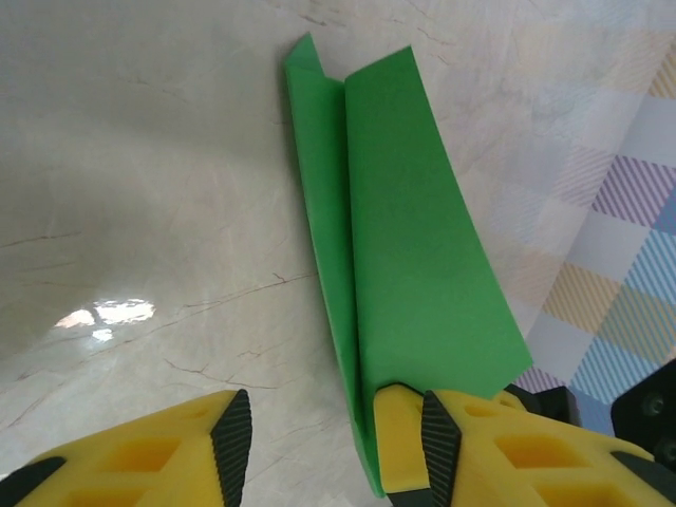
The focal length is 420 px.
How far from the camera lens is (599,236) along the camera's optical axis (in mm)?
608

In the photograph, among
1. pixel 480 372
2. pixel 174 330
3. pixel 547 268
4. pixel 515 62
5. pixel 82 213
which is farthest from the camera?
pixel 547 268

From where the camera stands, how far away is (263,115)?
11.0 cm

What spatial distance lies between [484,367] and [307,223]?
0.259ft

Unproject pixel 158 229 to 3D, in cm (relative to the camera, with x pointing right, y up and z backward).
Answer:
(-4.2, 0.6, -10.1)

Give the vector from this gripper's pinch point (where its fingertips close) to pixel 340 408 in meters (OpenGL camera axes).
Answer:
(0.004, -0.047, -0.129)

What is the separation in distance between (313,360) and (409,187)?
3.65 inches

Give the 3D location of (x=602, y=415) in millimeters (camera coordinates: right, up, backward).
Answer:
(401, -238, -607)

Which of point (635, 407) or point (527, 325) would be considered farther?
point (527, 325)

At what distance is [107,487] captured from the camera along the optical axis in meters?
0.06

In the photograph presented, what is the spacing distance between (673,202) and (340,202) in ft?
2.05

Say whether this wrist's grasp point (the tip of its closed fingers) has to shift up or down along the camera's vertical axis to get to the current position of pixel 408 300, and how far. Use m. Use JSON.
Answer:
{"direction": "up", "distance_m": 0.020}

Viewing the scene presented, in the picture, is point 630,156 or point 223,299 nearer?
point 223,299

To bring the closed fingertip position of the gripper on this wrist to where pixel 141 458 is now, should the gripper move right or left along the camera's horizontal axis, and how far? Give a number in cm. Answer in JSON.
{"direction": "left", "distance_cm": 3.4}

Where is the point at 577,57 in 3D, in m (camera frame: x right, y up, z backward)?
(0.166, 0.134, -0.278)

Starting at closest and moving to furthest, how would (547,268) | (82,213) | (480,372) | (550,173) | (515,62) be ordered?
(82,213) < (480,372) < (515,62) < (550,173) < (547,268)

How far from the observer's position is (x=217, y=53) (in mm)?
94

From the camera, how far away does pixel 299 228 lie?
0.14 metres

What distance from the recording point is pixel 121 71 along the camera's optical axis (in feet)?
0.27

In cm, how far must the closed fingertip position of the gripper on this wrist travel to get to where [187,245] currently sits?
5.6

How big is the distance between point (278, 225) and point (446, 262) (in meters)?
0.05

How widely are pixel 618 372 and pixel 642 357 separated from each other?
0.04 metres

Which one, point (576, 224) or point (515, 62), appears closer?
point (515, 62)

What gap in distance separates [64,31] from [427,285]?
11.3cm

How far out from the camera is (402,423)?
0.516ft

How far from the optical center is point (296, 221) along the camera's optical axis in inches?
5.37

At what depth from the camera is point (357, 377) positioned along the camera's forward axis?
0.576ft
